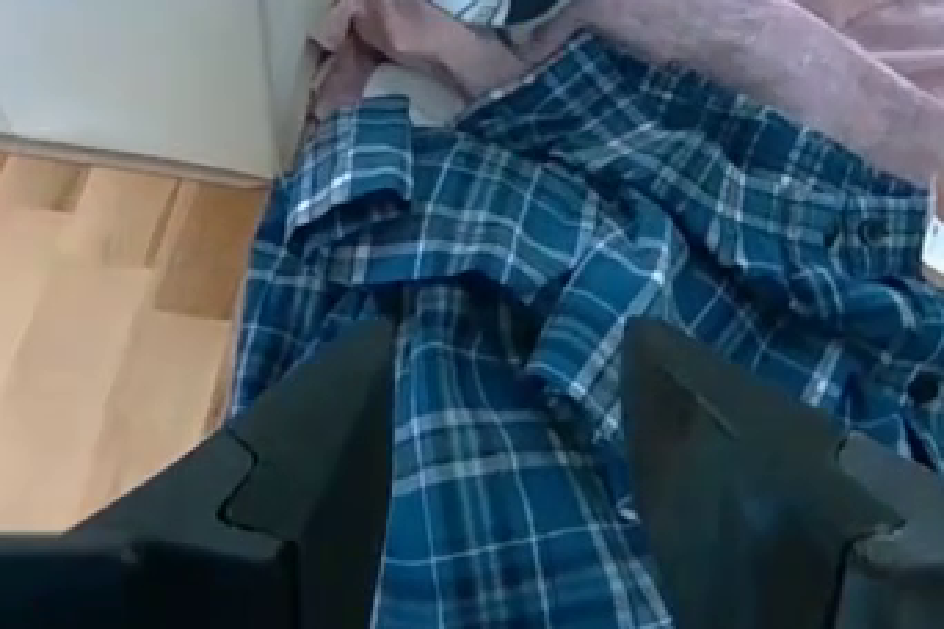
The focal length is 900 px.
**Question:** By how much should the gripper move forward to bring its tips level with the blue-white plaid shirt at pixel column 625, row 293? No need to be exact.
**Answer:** ~22 cm

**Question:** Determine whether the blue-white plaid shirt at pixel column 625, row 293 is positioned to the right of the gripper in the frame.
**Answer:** yes

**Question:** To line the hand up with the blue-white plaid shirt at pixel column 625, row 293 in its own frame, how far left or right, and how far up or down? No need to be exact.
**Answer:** right 6 cm, down 10 cm

